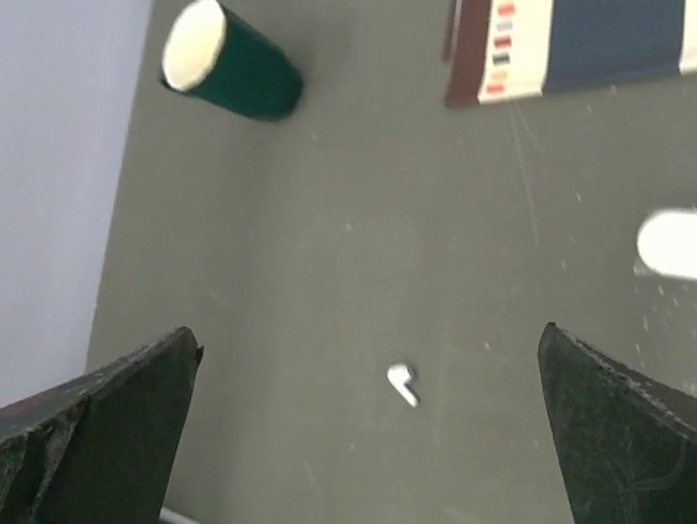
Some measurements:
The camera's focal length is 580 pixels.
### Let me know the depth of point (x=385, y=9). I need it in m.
0.53 meters

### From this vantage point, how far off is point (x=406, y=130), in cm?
49 centimeters

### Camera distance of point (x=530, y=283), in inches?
16 inches

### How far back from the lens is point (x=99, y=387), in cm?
10 centimeters

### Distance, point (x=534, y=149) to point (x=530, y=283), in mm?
99 millimeters

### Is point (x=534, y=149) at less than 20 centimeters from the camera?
No

